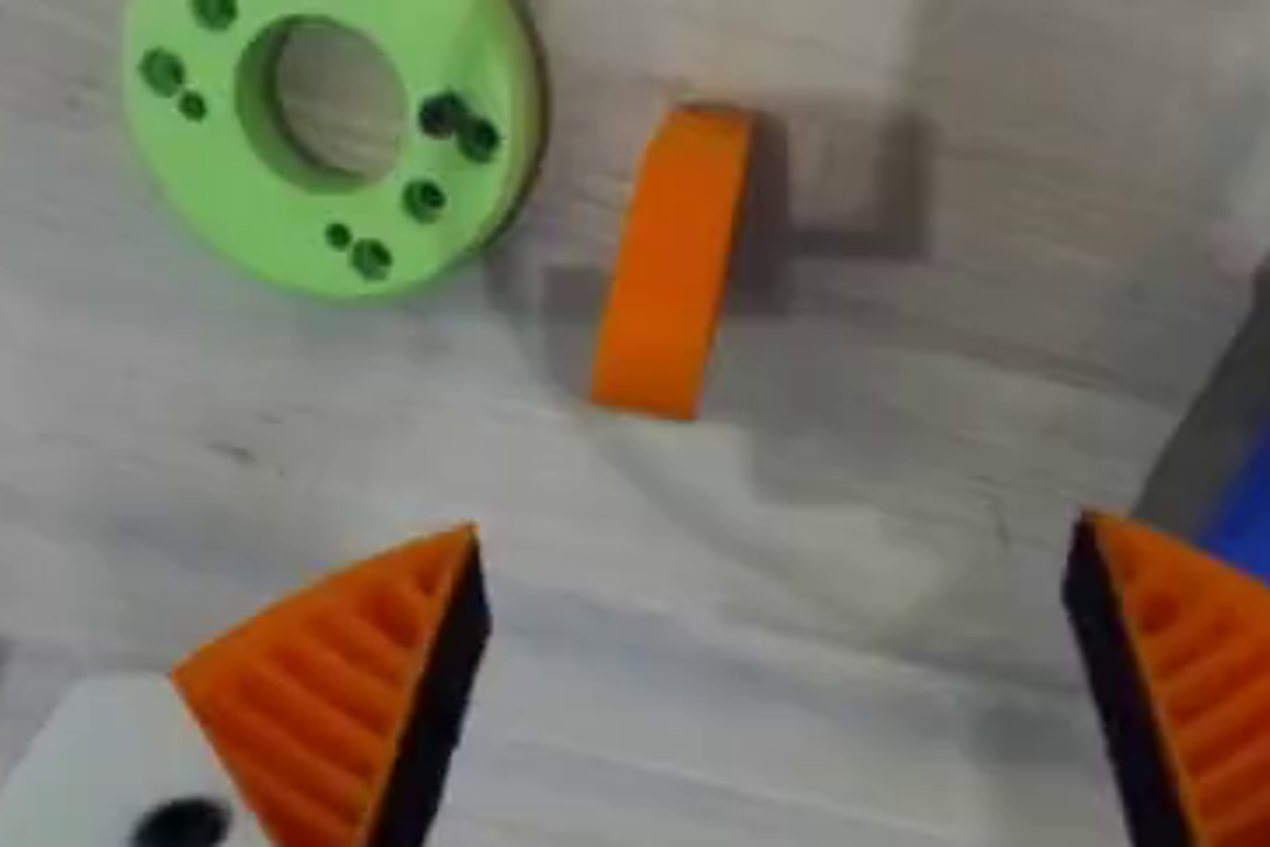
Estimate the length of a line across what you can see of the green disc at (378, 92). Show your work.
Real span ≈ 8.9 cm
Opposite edges: (127, 92), (537, 92)
Span in pixels = 537 - 127 = 410 px
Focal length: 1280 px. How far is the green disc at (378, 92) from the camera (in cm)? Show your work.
Depth = focal length × real span / span in pixels = 1280 × 8.9 / 410 = 27.8 cm
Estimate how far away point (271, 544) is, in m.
0.349
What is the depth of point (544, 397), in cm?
32.6
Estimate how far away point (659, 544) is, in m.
0.344
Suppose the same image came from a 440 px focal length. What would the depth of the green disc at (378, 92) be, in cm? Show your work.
Depth = focal length × real span / span in pixels = 440 × 8.9 / 410 = 9.6 cm
